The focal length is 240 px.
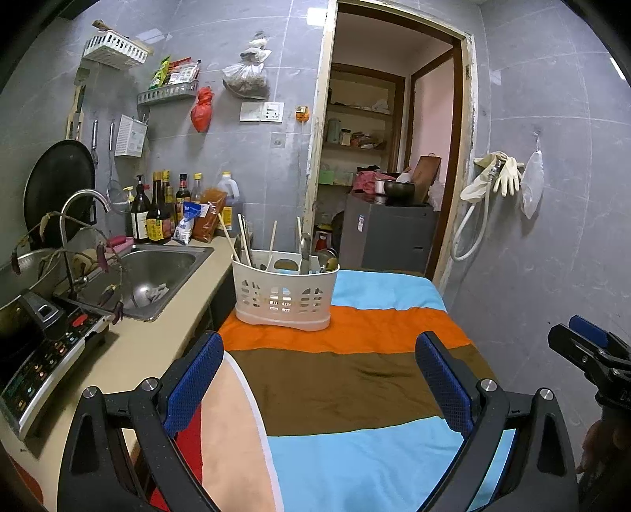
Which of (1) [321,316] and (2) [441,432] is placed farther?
(1) [321,316]

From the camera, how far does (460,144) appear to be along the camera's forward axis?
0.93 metres

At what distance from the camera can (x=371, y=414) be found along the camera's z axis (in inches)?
10.90

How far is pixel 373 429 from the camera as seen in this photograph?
0.832ft

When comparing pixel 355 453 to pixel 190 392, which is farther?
pixel 355 453

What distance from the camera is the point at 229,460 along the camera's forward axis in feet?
0.63

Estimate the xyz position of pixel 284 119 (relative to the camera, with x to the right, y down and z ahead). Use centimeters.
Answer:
(-12.8, -57.8, 82.3)

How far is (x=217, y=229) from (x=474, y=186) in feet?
3.65

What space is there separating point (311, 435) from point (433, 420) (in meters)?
0.17

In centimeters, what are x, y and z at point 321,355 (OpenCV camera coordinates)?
(0.7, 14.8, 38.5)

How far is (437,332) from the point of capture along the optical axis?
47.5 centimetres

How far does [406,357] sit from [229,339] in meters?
0.32

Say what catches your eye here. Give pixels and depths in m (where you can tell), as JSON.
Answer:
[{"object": "white slotted utensil holder", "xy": [285, 294], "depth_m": 0.408}, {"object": "black pan", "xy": [59, 189]}, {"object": "faucet", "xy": [63, 226]}, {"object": "striped cloth", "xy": [347, 390], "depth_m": 0.319}, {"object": "induction cooker", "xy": [43, 355]}, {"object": "doorway", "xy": [391, 158], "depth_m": 2.034}]

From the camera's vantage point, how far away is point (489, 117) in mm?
802

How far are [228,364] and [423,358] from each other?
323mm

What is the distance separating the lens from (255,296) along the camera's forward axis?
417 millimetres

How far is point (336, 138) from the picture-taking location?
2.02 metres

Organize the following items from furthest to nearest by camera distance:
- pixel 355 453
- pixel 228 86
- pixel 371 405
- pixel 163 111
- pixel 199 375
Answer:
pixel 163 111, pixel 228 86, pixel 371 405, pixel 355 453, pixel 199 375
